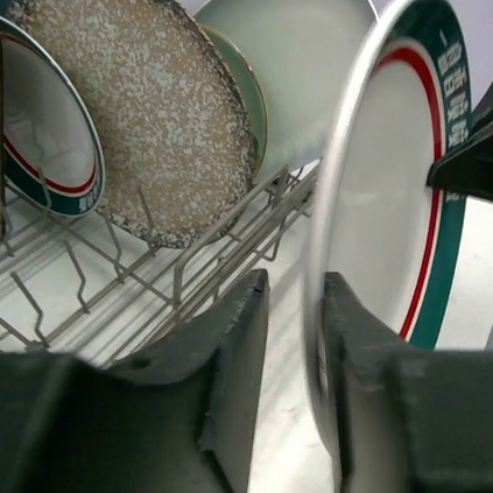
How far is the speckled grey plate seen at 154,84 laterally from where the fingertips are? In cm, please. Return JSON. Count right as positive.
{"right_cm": -13}

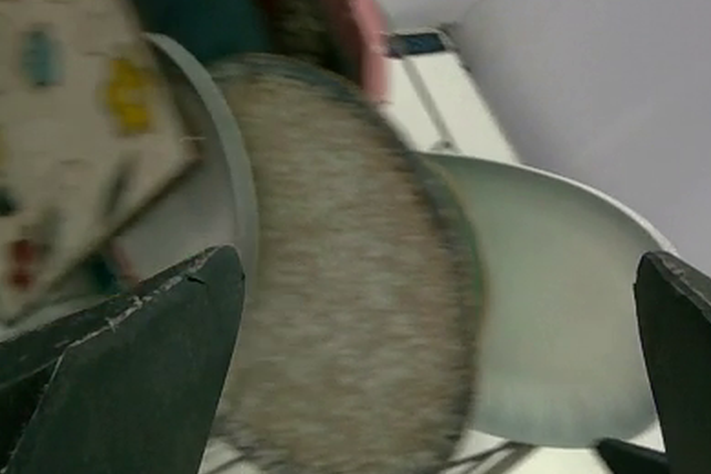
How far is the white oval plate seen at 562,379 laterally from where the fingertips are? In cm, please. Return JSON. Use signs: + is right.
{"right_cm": 7}

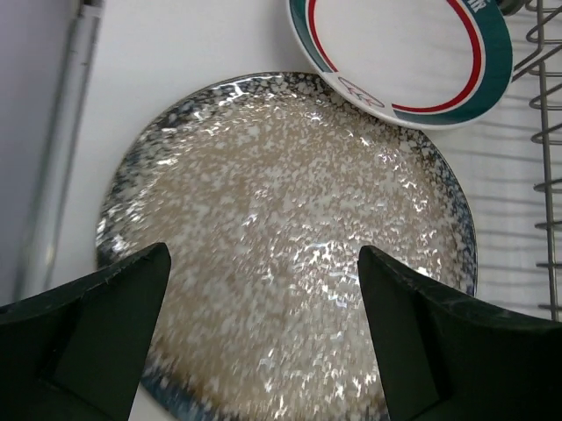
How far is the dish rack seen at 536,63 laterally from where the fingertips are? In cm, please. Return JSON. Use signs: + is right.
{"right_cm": 22}

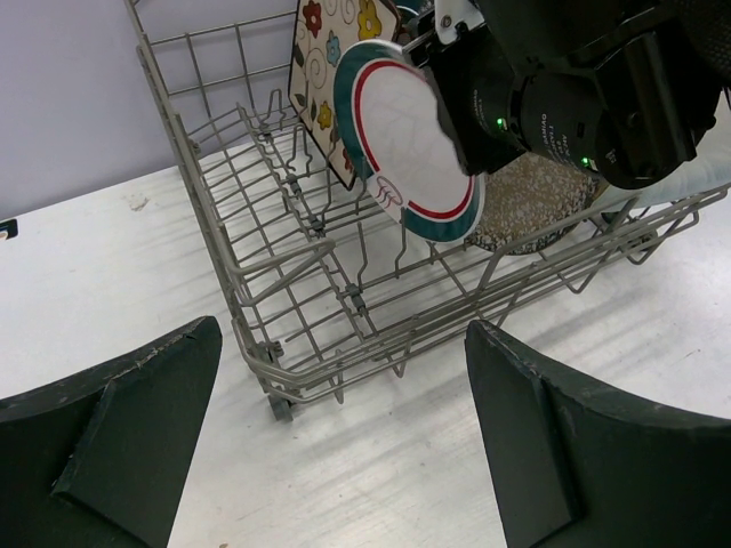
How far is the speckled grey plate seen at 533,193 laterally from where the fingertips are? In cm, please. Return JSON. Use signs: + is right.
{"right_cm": 17}

